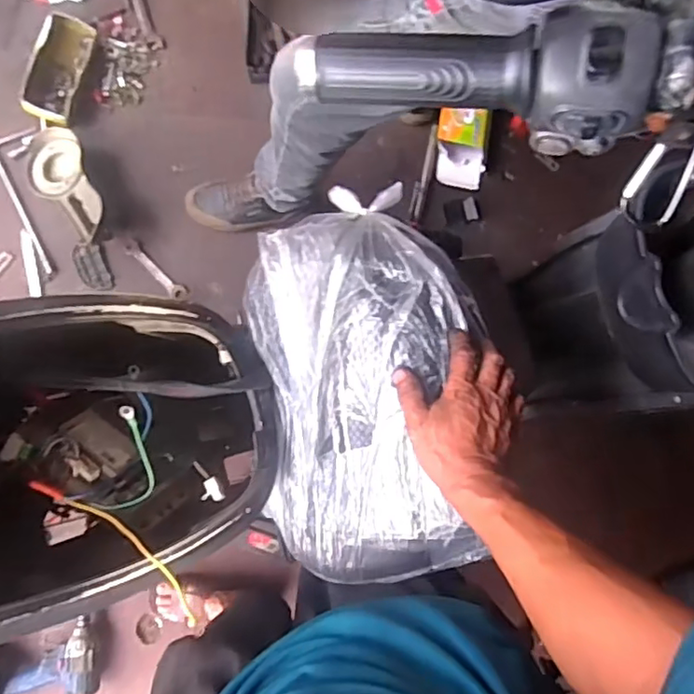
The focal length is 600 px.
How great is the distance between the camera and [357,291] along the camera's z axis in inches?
22.05

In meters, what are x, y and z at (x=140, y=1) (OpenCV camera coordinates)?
(-0.430, -0.722, 1.316)

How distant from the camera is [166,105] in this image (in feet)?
4.26

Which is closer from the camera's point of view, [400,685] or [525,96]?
[525,96]

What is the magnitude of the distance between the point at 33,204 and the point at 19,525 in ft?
2.51

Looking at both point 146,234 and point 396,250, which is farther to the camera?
point 146,234

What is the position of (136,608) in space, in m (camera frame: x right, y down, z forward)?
(-0.419, 0.524, 1.199)

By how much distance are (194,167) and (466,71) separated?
3.545 feet

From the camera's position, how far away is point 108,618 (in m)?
1.19

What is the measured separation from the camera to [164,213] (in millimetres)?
1273

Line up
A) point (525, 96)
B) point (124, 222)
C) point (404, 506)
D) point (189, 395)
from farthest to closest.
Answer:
point (124, 222)
point (189, 395)
point (404, 506)
point (525, 96)

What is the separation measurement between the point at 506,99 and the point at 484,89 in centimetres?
1.2

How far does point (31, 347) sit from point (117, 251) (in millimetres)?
628

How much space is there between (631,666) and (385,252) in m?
0.39

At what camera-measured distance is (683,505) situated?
4.251ft

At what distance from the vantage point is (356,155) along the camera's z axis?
133.0 centimetres

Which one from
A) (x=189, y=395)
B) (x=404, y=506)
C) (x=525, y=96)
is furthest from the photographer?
(x=189, y=395)

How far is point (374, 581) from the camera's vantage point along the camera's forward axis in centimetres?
59.5

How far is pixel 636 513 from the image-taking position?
4.355ft

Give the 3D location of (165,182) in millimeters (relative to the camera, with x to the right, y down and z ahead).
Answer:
(-371, -337, 1273)

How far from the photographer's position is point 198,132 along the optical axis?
1303 mm

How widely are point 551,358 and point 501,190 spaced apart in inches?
17.16

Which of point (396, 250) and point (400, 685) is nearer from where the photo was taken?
point (400, 685)
